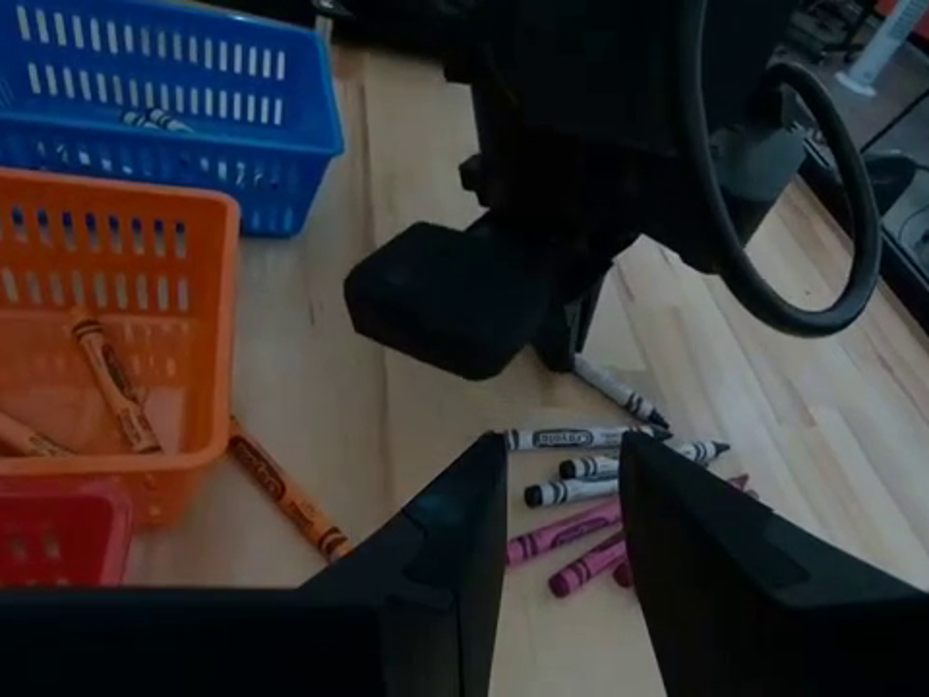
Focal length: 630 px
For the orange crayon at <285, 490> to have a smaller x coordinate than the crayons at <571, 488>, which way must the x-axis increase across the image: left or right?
Right.

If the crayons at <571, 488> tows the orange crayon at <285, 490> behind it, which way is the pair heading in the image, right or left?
Right.

